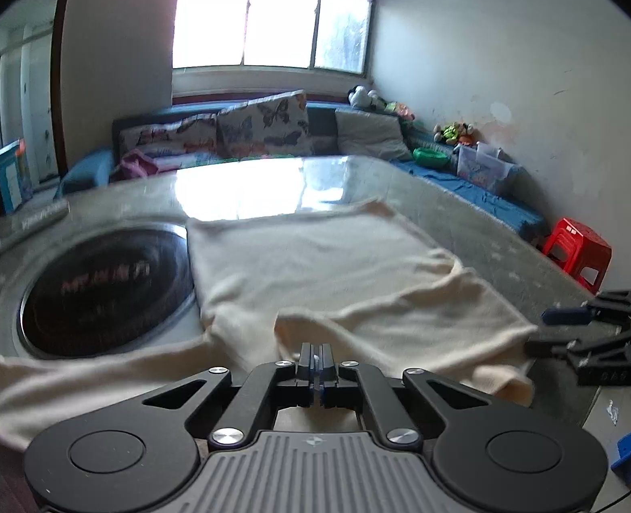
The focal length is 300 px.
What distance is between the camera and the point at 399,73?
2534 millimetres

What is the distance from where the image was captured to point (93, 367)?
0.171 meters

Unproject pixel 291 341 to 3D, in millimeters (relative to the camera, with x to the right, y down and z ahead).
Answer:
(-16, 58, 198)

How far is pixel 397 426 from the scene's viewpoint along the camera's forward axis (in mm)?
64

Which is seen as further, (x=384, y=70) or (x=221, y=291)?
(x=384, y=70)

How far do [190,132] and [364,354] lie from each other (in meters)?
1.802

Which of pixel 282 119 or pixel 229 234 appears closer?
pixel 229 234

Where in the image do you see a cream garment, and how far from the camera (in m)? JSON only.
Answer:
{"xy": [314, 268], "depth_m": 0.299}

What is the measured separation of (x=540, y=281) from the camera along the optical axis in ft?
1.099

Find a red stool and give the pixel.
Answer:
(576, 252)

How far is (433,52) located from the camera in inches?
82.99

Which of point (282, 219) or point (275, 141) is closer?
point (282, 219)

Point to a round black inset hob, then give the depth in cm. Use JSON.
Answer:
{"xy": [104, 292], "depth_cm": 24.7}

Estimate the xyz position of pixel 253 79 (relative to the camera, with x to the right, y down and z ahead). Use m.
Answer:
(-0.558, -1.620, 2.352)

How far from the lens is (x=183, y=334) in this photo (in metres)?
0.220

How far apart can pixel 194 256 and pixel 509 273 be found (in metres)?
0.392

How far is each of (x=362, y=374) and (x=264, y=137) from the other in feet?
6.344

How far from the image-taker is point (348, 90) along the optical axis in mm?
2840

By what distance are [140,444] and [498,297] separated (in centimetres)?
30.3

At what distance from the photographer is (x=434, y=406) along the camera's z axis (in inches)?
2.84
